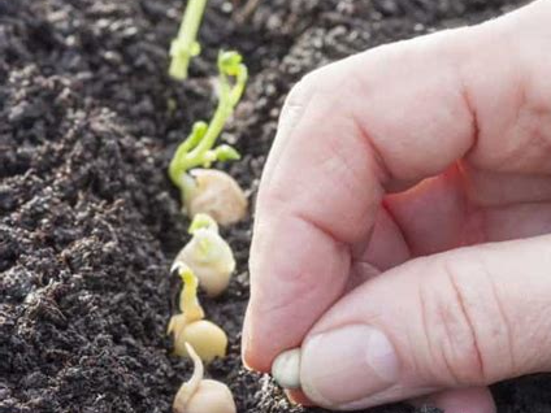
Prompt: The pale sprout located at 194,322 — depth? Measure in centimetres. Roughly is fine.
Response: The camera is 30 centimetres from the pale sprout located at 194,322.

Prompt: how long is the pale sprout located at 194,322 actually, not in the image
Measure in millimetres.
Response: close to 16 millimetres

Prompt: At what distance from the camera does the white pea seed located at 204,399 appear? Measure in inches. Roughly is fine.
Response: Depth: 11 inches.

